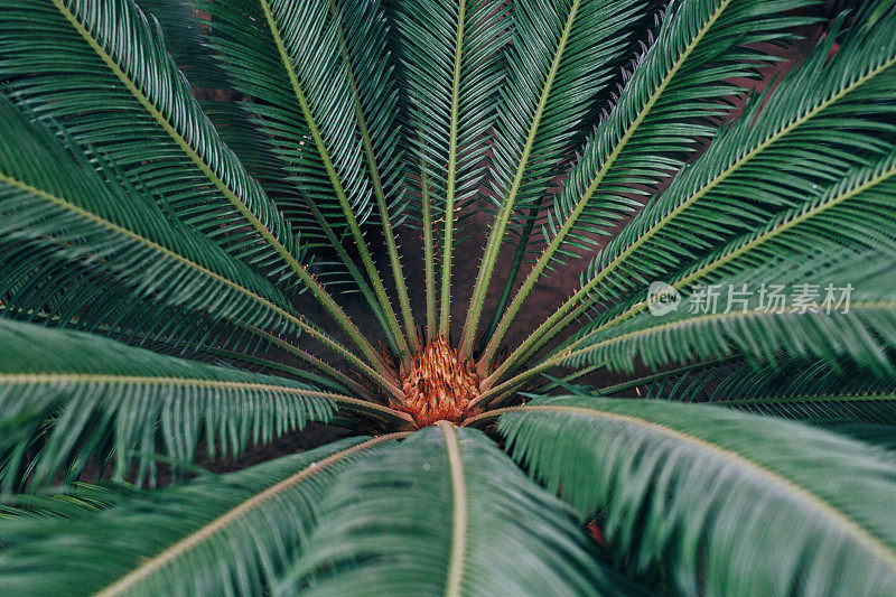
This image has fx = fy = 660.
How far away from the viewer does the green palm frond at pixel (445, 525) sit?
Close to 500 millimetres.
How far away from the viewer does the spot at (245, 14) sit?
Close to 884 millimetres.
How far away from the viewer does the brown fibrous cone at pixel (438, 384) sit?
Close to 990 millimetres.
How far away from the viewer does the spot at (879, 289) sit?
Close to 565 millimetres.
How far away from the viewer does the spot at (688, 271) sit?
Close to 860 millimetres.
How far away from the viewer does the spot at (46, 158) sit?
Close to 670 millimetres.
